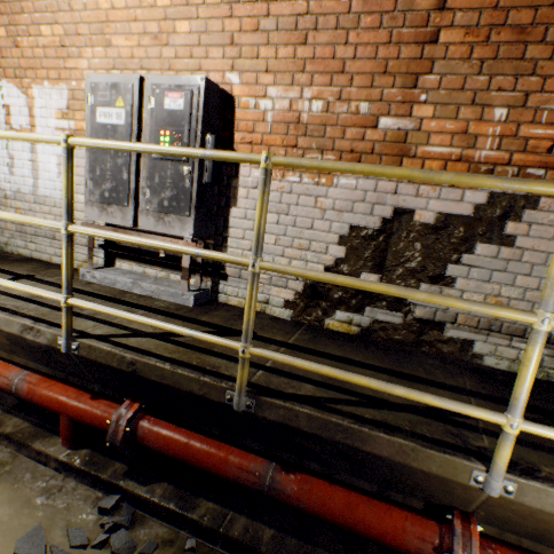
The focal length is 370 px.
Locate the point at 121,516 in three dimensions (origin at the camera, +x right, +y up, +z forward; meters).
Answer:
(-0.95, -1.46, 2.21)

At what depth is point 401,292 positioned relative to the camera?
5.29 ft

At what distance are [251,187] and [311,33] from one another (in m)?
1.24

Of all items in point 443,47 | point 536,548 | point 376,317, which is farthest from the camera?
point 376,317

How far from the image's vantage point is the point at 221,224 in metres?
3.43

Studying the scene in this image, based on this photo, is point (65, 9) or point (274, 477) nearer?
point (274, 477)

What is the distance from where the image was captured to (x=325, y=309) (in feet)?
10.6

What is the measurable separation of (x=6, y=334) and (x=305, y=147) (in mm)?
2693

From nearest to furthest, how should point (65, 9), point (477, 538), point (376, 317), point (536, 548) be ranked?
point (477, 538), point (536, 548), point (376, 317), point (65, 9)

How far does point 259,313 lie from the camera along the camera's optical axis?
3.40 m

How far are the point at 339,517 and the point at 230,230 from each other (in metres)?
2.39

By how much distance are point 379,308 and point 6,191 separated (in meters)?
4.43

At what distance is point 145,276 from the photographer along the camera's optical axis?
370 centimetres

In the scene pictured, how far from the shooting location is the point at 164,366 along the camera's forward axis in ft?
7.10

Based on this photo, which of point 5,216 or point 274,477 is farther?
point 5,216

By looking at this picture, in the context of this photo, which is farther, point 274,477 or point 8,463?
point 8,463

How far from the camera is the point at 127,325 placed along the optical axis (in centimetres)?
270

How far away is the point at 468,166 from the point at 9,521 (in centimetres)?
375

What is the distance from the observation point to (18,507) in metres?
2.22

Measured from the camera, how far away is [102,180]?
3423mm

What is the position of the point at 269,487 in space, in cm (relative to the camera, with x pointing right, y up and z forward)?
(-4, -118, 204)

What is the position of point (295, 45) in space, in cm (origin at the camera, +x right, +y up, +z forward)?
(14, 179, 285)

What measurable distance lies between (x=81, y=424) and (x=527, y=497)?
265 centimetres
